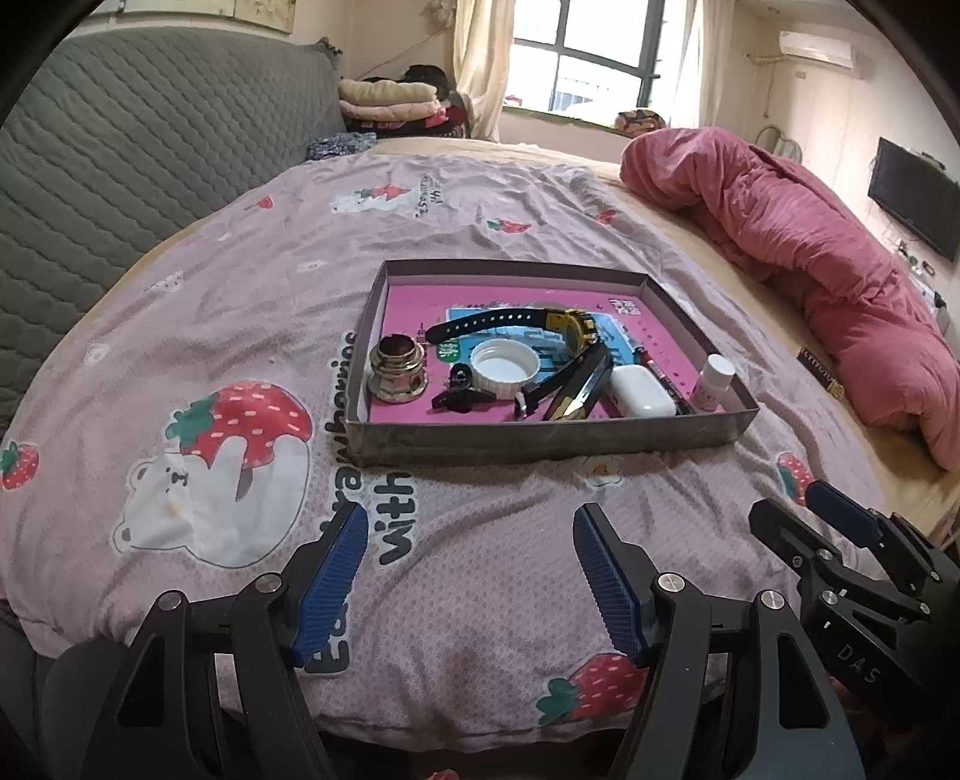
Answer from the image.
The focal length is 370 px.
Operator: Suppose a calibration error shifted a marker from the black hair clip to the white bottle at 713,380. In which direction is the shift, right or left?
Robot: Right.
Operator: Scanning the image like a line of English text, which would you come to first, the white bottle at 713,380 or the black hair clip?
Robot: The black hair clip.
